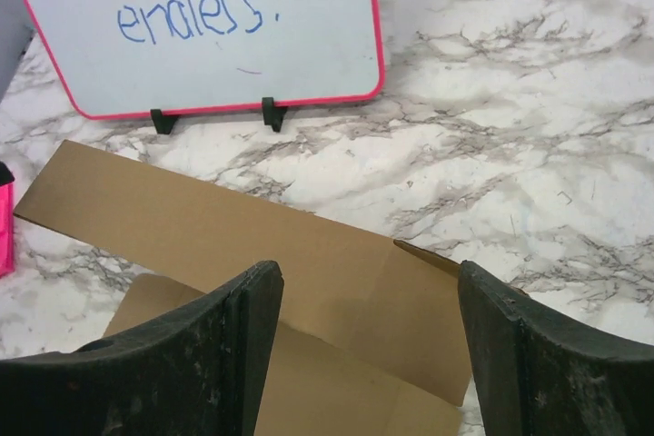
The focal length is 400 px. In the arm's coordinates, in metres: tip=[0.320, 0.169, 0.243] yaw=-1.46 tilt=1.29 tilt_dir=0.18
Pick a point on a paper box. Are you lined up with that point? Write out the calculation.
Paper box: pixel (370, 290)
Going straight down, the gripper lands at: (391, 295)
Offset right in the image ≈ -0.011 m
Offset up in the image ≈ 0.003 m
Image right, in the arm's axes = (cos(yaw), sin(yaw)) = (cos(-1.46), sin(-1.46)) = (0.111, -0.994)
Image up, in the arm's axes = (-sin(yaw), cos(yaw)) = (0.994, 0.111)
Move = offset right × image right + offset up × image up = -0.011 × (0.111, -0.994) + 0.003 × (0.994, 0.111) = (0.002, 0.011) m
Goal = tip + move = (0.320, 0.169) + (0.002, 0.011) = (0.322, 0.180) m
Length of the move = √(0.002² + 0.011²) = 0.011 m
Lined up (within 0.02 m)? 0.011 < 0.02, so yes
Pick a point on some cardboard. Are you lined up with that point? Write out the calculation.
Cardboard: pixel (338, 399)
Going straight down, the gripper lands at: (391, 295)
Offset right in the image ≈ -0.087 m
Offset up in the image ≈ -0.049 m
Image right, in the arm's axes = (cos(yaw), sin(yaw)) = (cos(-1.46), sin(-1.46)) = (0.111, -0.994)
Image up, in the arm's axes = (-sin(yaw), cos(yaw)) = (0.994, 0.111)
Move = offset right × image right + offset up × image up = -0.087 × (0.111, -0.994) + (-0.049) × (0.994, 0.111) = (-0.058, 0.081) m
Goal = tip + move = (0.320, 0.169) + (-0.058, 0.081) = (0.262, 0.250) m
Length of the move = √((-0.058)² + 0.081²) = 0.100 m
Lined up (within 0.02 m)? 0.100 ≥ 0.02, so no
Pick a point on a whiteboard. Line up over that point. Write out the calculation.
Whiteboard: pixel (177, 56)
Going straight down, the gripper lands at: (391, 295)
Offset right in the image ≈ -0.265 m
Offset up in the image ≈ 0.308 m
Image right, in the arm's axes = (cos(yaw), sin(yaw)) = (cos(-1.46), sin(-1.46)) = (0.111, -0.994)
Image up, in the arm's axes = (-sin(yaw), cos(yaw)) = (0.994, 0.111)
Move = offset right × image right + offset up × image up = -0.265 × (0.111, -0.994) + 0.308 × (0.994, 0.111) = (0.277, 0.298) m
Goal = tip + move = (0.320, 0.169) + (0.277, 0.298) = (0.597, 0.467) m
Length of the move = √(0.277² + 0.298²) = 0.407 m
Lined up before moving (within 0.02 m)? 0.407 ≥ 0.02, so no
